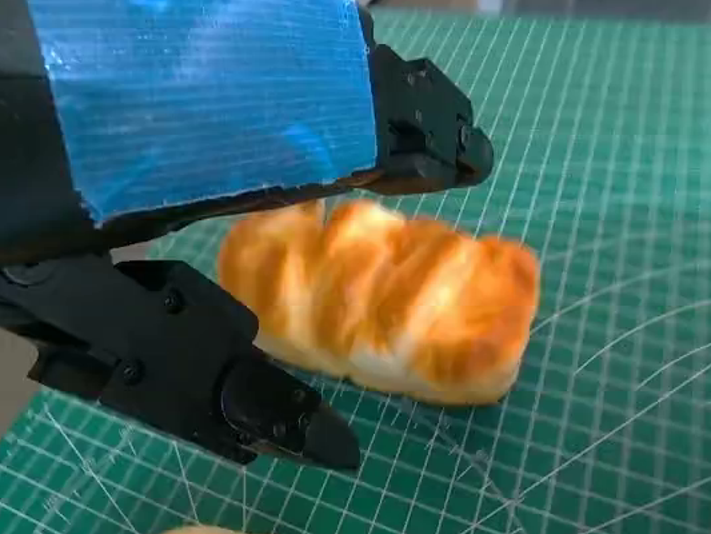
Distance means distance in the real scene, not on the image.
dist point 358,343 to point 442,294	3 cm
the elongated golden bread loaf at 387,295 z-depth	16 cm
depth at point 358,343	16 cm
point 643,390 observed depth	17 cm
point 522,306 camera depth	15 cm
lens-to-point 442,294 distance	15 cm
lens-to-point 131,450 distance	19 cm
